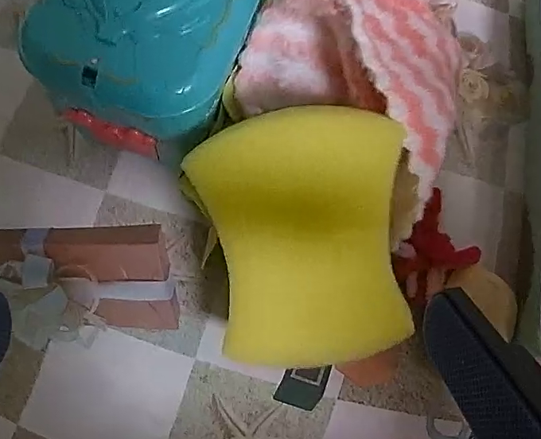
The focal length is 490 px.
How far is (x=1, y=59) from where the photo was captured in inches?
9.41

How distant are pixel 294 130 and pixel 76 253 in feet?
0.408

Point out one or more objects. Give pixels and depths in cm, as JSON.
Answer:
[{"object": "teal plastic box", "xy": [137, 19], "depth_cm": 15.2}, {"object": "pink-and-white zigzag cloth", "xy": [344, 34], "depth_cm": 17.5}, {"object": "round table", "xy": [137, 409], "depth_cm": 20.3}, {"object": "yellow sponge", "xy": [309, 232], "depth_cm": 17.1}]

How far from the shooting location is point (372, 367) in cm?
21.7

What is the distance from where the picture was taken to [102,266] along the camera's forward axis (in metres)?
0.217

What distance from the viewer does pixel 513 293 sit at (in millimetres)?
230

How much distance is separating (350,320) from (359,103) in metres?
0.083

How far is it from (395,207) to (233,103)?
0.076 meters

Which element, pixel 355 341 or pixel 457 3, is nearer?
pixel 355 341

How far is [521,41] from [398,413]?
232 mm

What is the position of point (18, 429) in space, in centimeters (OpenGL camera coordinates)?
(-11.4, -10.4, -19.3)

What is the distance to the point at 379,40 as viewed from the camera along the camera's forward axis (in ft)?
0.580

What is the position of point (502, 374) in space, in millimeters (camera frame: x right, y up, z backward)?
(43, -30, -80)

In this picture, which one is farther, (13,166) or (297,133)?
(13,166)

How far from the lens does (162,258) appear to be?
22.1cm

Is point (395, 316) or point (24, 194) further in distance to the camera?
point (24, 194)

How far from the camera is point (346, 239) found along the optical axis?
173mm

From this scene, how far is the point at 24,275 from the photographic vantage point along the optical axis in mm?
212
